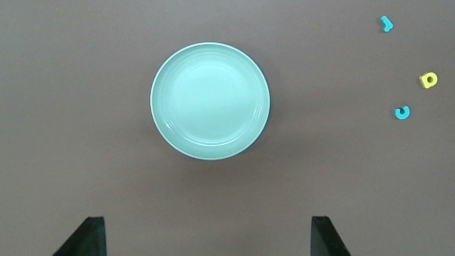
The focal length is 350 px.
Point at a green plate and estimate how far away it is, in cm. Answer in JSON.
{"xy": [209, 93], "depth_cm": 59.5}
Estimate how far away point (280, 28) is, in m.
0.583
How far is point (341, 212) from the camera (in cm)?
63.5
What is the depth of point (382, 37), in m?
0.585
